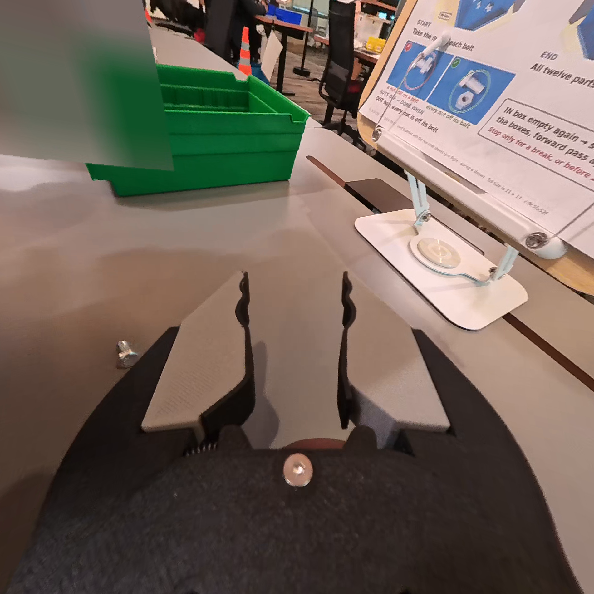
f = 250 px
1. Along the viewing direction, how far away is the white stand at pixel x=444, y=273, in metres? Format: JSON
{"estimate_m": 0.34}
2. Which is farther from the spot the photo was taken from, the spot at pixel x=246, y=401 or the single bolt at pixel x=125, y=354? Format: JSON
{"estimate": "single bolt at pixel x=125, y=354"}
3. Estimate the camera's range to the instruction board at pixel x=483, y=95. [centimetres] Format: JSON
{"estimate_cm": 22}
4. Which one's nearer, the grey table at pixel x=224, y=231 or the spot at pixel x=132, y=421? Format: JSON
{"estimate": "spot at pixel x=132, y=421"}
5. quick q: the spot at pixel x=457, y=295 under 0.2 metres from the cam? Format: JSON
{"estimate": false}
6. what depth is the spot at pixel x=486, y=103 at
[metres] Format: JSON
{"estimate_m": 0.21}
